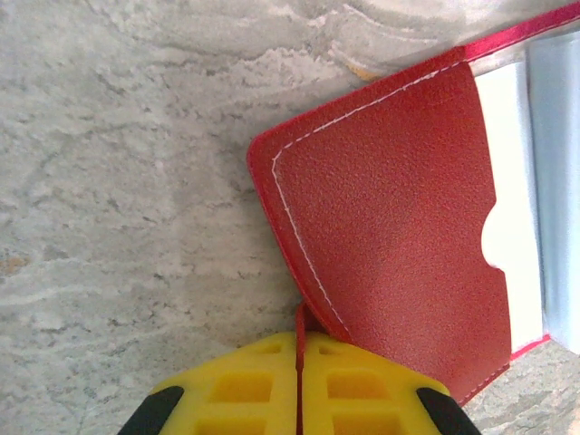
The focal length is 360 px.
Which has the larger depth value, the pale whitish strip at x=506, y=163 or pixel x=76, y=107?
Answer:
It's the pale whitish strip at x=506, y=163.
